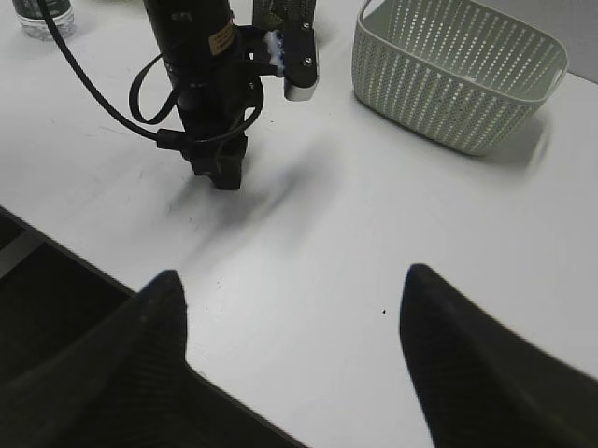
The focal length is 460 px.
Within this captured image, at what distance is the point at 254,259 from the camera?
1.240ft

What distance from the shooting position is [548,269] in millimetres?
406

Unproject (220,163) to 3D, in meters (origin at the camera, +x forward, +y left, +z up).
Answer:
(0.383, 0.067, 0.036)

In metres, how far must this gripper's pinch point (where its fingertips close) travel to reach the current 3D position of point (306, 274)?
0.26

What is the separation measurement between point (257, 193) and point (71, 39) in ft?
1.00

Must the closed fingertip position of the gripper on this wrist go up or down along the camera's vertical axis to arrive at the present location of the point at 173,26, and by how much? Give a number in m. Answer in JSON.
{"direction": "up", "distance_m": 0.135}

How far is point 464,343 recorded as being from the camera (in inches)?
3.34

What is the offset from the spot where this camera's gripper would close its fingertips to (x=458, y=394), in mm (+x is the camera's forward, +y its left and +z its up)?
(-33, -31, -10)

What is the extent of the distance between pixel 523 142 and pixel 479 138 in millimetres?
86

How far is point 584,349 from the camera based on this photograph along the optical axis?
36.2cm

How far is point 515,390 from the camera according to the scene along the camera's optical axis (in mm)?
68

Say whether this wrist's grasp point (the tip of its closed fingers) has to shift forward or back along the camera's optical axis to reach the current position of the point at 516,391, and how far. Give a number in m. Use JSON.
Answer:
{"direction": "back", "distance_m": 0.053}

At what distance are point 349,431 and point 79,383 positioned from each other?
0.27 m

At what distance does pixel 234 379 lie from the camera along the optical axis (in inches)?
12.55

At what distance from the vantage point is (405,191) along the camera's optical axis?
0.44 metres

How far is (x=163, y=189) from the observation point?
41.3cm

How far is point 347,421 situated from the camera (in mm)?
310

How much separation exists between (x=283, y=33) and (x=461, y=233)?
235 mm

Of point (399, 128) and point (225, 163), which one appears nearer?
point (225, 163)

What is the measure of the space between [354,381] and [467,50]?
1.338 feet

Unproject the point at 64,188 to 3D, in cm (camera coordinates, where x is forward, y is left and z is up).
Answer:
(40.2, 20.6, 1.6)

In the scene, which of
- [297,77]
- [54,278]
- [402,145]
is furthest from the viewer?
[54,278]

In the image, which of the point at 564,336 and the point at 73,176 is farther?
the point at 73,176

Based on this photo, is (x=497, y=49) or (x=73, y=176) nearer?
(x=73, y=176)

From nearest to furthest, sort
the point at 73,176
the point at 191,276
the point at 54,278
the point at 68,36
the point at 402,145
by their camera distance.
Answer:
the point at 191,276 → the point at 73,176 → the point at 402,145 → the point at 68,36 → the point at 54,278

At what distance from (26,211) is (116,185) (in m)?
0.07

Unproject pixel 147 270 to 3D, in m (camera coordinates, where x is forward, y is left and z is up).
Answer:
(0.362, 0.121, -0.050)
